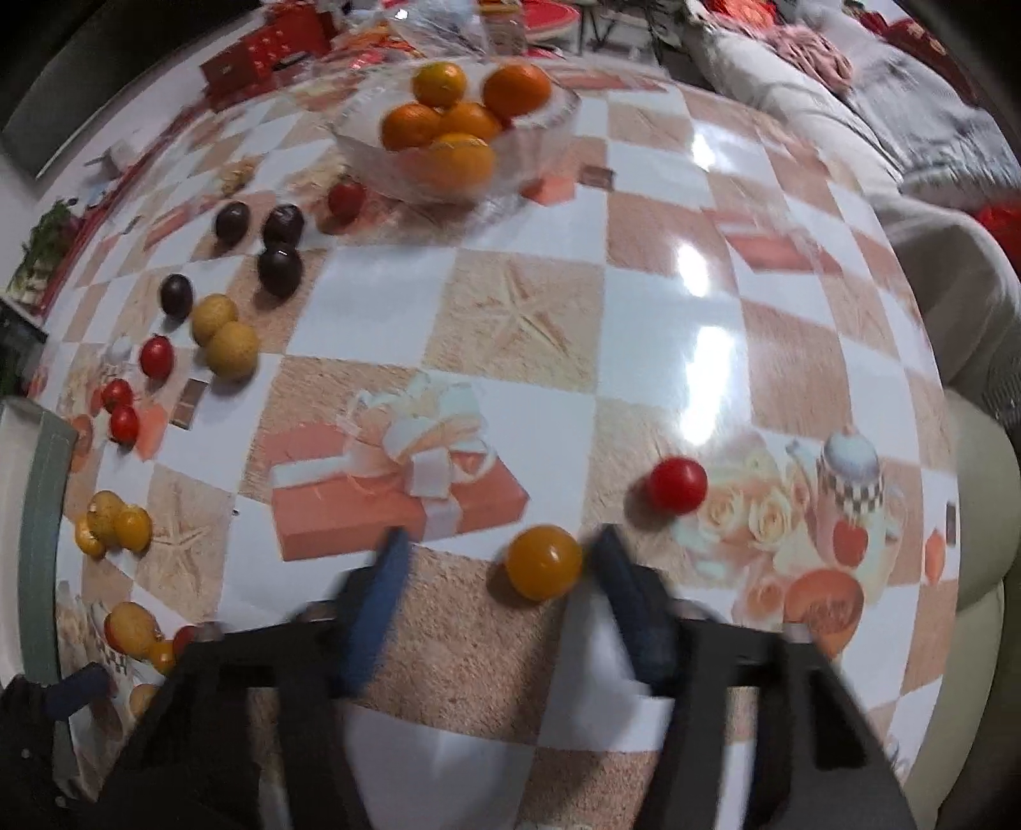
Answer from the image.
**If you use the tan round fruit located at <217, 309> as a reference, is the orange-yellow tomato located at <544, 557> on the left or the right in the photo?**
right

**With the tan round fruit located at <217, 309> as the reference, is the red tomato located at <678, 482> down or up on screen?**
down

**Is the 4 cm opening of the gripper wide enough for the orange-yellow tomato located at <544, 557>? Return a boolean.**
true

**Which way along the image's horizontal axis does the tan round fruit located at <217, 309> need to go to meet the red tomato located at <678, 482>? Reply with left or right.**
right

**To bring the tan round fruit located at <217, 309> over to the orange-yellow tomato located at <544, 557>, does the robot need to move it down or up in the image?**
down

